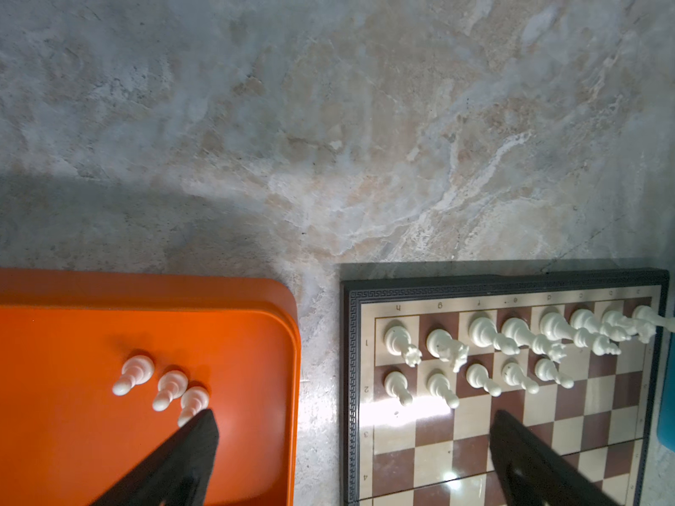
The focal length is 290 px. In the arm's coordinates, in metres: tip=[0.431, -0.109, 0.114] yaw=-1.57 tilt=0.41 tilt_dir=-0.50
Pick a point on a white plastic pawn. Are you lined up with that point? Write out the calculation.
White plastic pawn: pixel (137, 367)
Going straight down, the gripper lands at: (319, 320)
Error right in the image: about -0.106 m
Error up in the image: about -0.015 m
Image right, in the arm's axes = (cos(yaw), sin(yaw)) = (cos(-1.57), sin(-1.57)) = (0.001, -1.000)
Image up, in the arm's axes = (-sin(yaw), cos(yaw)) = (1.000, 0.001)
Move = error right * image right + error up * image up = -0.106 * (0.001, -1.000) + (-0.015) * (1.000, 0.001) = (-0.015, 0.106) m
Goal = tip + move = (0.431, -0.109) + (-0.015, 0.106) = (0.416, -0.003) m
Length of the move = sqrt((-0.015)^2 + 0.106^2) = 0.107 m
Lined up (within 0.02 m)? 0.107 >= 0.02, so no
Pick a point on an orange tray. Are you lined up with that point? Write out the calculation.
Orange tray: pixel (50, 438)
Going straight down, the gripper lands at: (319, 320)
Error right in the image: about -0.158 m
Error up in the image: about -0.055 m
Image right, in the arm's axes = (cos(yaw), sin(yaw)) = (cos(-1.57), sin(-1.57)) = (0.001, -1.000)
Image up, in the arm's axes = (-sin(yaw), cos(yaw)) = (1.000, 0.001)
Move = error right * image right + error up * image up = -0.158 * (0.001, -1.000) + (-0.055) * (1.000, 0.001) = (-0.055, 0.158) m
Goal = tip + move = (0.431, -0.109) + (-0.055, 0.158) = (0.376, 0.049) m
Length of the move = sqrt((-0.055)^2 + 0.158^2) = 0.167 m
Lined up (within 0.02 m)? 0.167 >= 0.02, so no
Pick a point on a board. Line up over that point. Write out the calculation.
Board: pixel (416, 454)
Going straight down, the gripper lands at: (319, 320)
Error right in the image: about 0.068 m
Error up in the image: about -0.095 m
Image right, in the arm's axes = (cos(yaw), sin(yaw)) = (cos(-1.57), sin(-1.57)) = (0.001, -1.000)
Image up, in the arm's axes = (-sin(yaw), cos(yaw)) = (1.000, 0.001)
Move = error right * image right + error up * image up = 0.068 * (0.001, -1.000) + (-0.095) * (1.000, 0.001) = (-0.095, -0.068) m
Goal = tip + move = (0.431, -0.109) + (-0.095, -0.068) = (0.336, -0.177) m
Length of the move = sqrt((-0.095)^2 + (-0.068)^2) = 0.117 m
Already lined up (within 0.02 m)? 0.117 >= 0.02, so no
